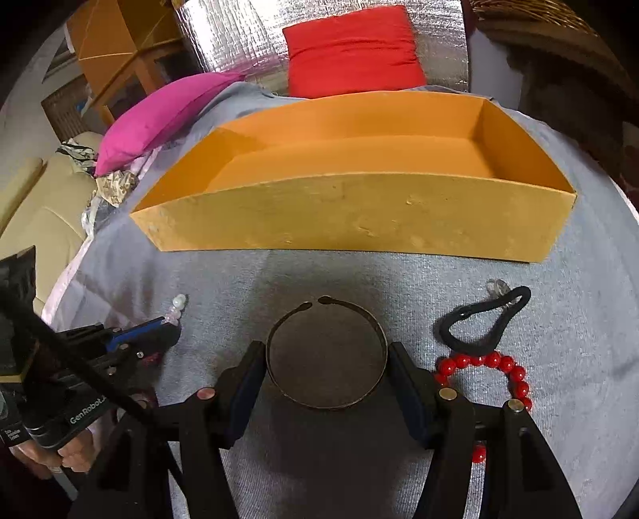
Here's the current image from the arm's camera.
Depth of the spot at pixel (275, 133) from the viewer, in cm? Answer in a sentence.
In camera coordinates, the spot at pixel (275, 133) has a depth of 28.8 centimeters.
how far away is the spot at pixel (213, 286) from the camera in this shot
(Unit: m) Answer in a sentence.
The spot at pixel (213, 286) is at a depth of 0.183 meters.
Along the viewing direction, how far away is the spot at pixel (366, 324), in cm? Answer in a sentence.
From the lens, the spot at pixel (366, 324) is about 12.6 centimeters away.
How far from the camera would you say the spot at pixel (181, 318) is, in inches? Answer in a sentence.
The camera sees the spot at pixel (181, 318) at a depth of 6.8 inches.
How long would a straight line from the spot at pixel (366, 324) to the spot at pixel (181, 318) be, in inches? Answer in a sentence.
The 3D distance between the spot at pixel (366, 324) and the spot at pixel (181, 318) comes to 5.7 inches.
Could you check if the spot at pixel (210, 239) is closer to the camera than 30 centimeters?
yes
